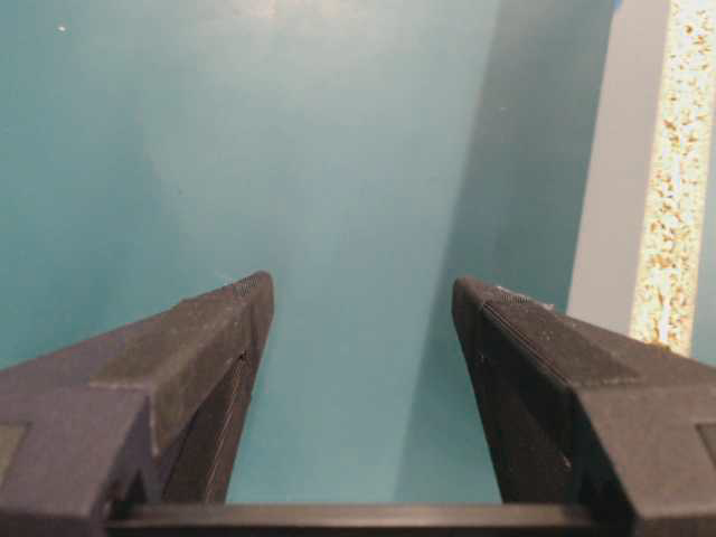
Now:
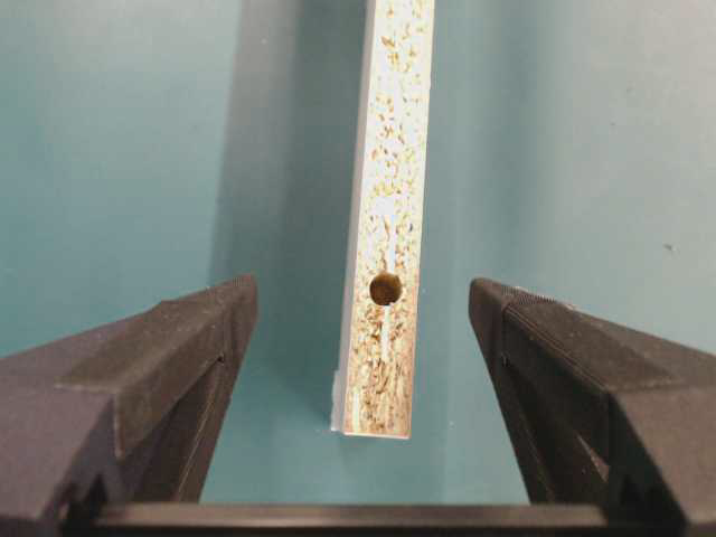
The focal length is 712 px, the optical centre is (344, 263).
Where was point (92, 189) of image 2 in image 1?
[332, 220]
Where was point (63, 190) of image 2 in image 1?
[305, 217]
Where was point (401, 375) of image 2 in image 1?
hidden
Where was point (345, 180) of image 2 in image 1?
[567, 250]
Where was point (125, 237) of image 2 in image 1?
[358, 270]
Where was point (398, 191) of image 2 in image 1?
[673, 266]
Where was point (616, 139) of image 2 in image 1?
out of view
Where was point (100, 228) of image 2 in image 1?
[335, 258]
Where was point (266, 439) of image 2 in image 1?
[471, 488]
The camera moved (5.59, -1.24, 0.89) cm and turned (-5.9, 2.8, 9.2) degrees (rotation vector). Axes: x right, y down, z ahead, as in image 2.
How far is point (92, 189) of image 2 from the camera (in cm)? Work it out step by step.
In image 1: (332, 220)
Lens distortion: small
Without the rotation = (332, 220) rotated by (5.9, -2.8, -9.2) degrees = (284, 151)
Shift in x = 284 - 92 = 192 px
Pixels from centre = 284 - 344 = -60 px
Depth = (focal length * move right - pixels from centre * move ahead) / shift = (712 * 5.59 - (-60) * 0.89) / 192 = (3980.08 - (-53.4)) / 192 = 4033.48 / 192 = 21.0 cm
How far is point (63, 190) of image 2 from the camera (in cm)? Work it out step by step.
In image 1: (305, 217)
Lens distortion: small
Without the rotation = (305, 217) rotated by (5.9, -2.8, -9.2) degrees = (257, 152)
Shift in x = 257 - 63 = 194 px
Pixels from centre = 257 - 344 = -87 px
Depth = (focal length * move right - pixels from centre * move ahead) / shift = (712 * 5.59 - (-87) * 0.89) / 194 = (3980.08 - (-77.43)) / 194 = 4057.51 / 194 = 20.9 cm
